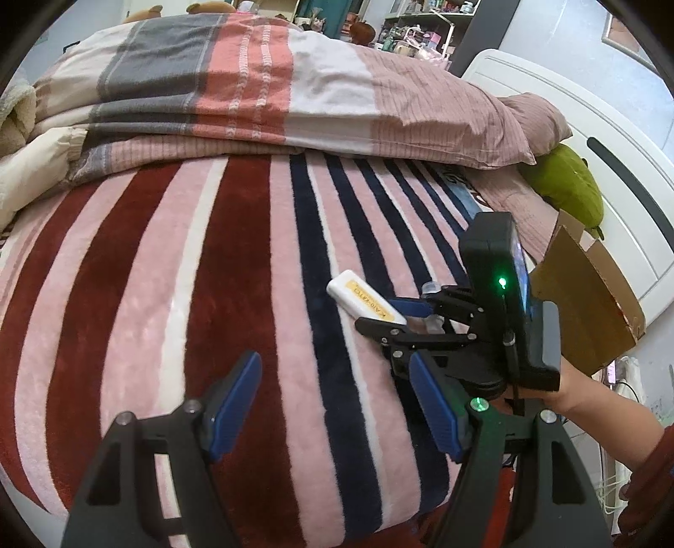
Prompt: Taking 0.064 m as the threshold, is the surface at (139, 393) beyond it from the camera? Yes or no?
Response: yes

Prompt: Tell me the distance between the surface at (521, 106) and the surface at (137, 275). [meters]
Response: 0.88

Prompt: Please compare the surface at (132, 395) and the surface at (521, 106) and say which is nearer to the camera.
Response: surface at (132, 395)

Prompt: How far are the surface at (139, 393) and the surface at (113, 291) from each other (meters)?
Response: 0.11

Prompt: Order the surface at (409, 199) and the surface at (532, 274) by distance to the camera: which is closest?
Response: surface at (532, 274)

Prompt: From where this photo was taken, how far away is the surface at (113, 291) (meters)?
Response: 0.18

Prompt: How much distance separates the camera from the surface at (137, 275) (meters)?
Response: 0.20

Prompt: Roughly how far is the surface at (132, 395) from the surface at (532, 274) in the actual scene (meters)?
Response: 0.43

